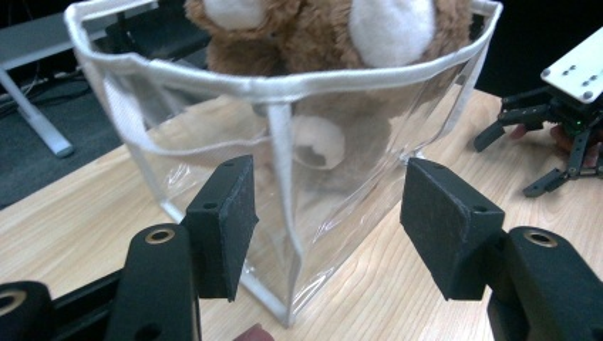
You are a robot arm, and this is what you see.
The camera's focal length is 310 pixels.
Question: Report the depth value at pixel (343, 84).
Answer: The distance from the camera to pixel (343, 84) is 14.1 cm.

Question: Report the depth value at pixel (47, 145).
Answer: The distance from the camera to pixel (47, 145) is 131.0 cm.

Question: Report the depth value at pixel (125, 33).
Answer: The distance from the camera to pixel (125, 33) is 97.5 cm.

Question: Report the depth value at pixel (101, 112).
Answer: The distance from the camera to pixel (101, 112) is 150.6 cm.

